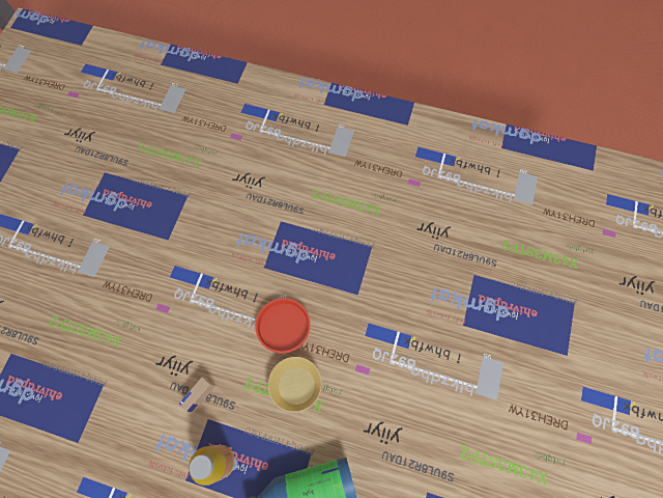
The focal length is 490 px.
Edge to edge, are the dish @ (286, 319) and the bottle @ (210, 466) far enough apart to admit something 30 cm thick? no
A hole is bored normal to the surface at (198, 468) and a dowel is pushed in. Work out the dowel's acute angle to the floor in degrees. 90
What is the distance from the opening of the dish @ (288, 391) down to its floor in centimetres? 3
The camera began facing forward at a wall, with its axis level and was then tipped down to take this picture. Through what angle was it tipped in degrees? 70
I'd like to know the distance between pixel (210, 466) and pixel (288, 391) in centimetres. 17
